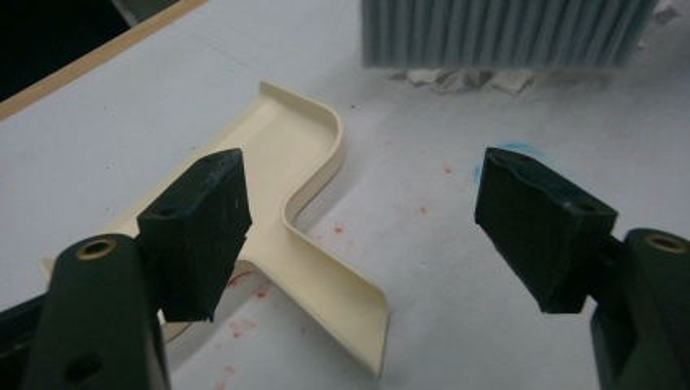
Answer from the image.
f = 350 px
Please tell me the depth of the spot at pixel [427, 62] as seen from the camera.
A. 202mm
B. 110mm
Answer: A
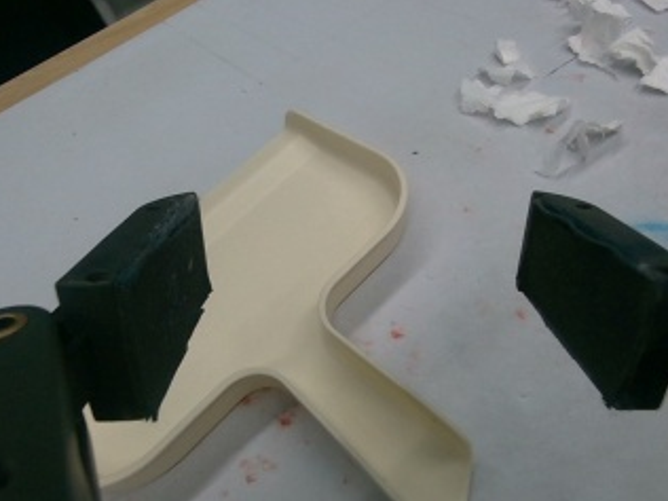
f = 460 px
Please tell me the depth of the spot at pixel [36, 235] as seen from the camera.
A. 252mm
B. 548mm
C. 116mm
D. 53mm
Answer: A
